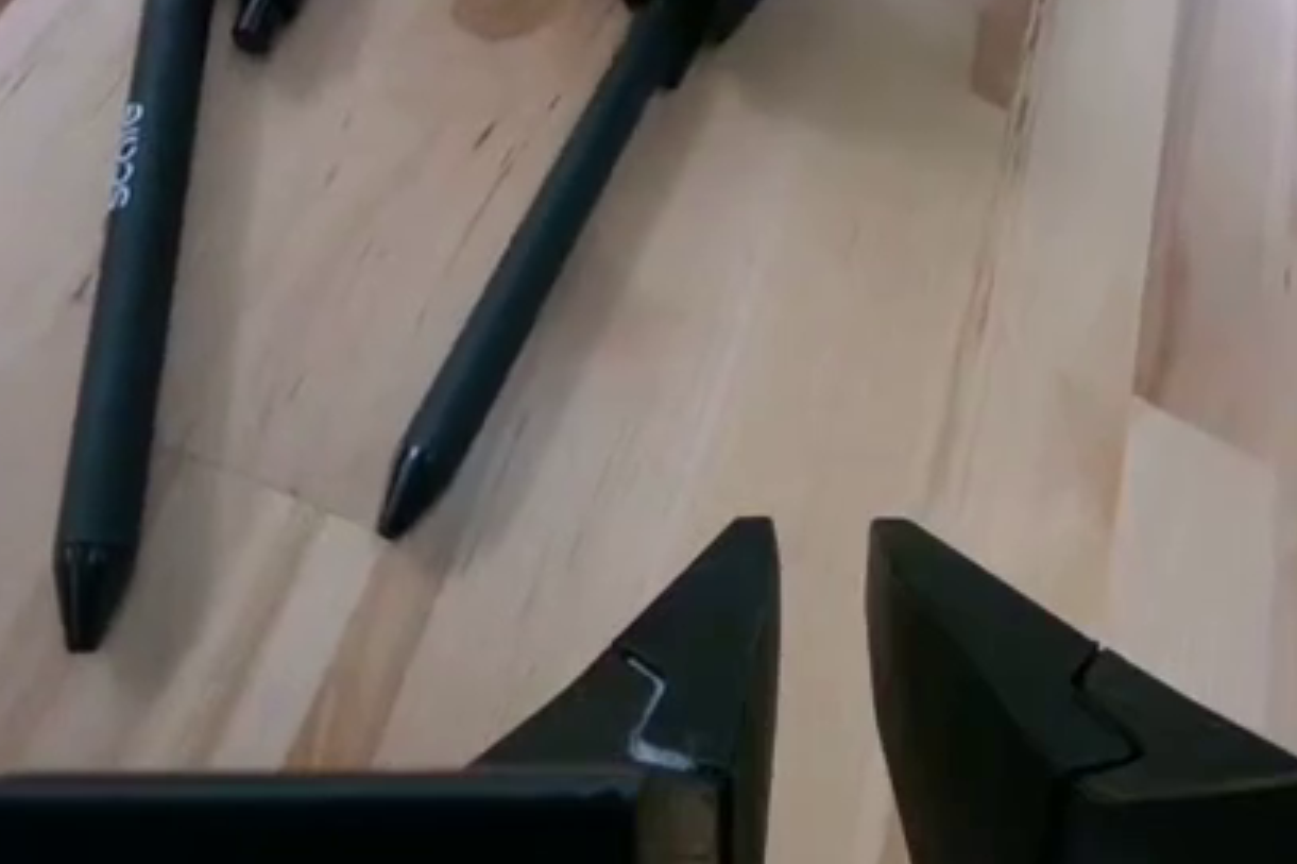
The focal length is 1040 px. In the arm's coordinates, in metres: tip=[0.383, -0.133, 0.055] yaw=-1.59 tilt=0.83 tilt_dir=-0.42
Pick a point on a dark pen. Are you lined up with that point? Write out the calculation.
Dark pen: at (97, 540)
Spot straight below the gripper: (644, 661)
Gap right in the picture ≈ -0.080 m
Gap up in the picture ≈ 0.010 m
Picture right, in the arm's axes = (cos(yaw), sin(yaw)) = (cos(-1.59), sin(-1.59)) = (-0.019, -1.000)
Picture up, in the arm's axes = (-sin(yaw), cos(yaw)) = (1.000, -0.019)
Move = gap right × picture right + gap up × picture up = -0.080 × (-0.019, -1.000) + 0.010 × (1.000, -0.019) = (0.012, 0.080) m
Target = tip + move = (0.383, -0.133) + (0.012, 0.080) = (0.395, -0.053) m
Length of the move = √(0.012² + 0.080²) = 0.081 m
Lined up (within 0.02 m)? 0.081 ≥ 0.02, so no
